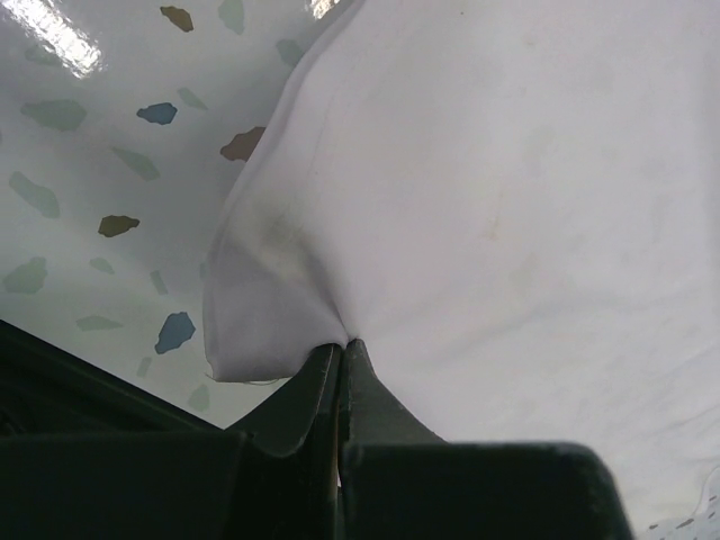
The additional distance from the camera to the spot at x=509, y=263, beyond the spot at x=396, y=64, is 0.064 meters.
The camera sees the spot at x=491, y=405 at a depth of 0.271 meters.
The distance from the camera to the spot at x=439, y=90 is 0.160 meters.
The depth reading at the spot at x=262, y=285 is 0.159 meters.
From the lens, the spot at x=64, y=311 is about 0.156 meters away.
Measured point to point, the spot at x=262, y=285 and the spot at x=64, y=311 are 0.072 meters apart.
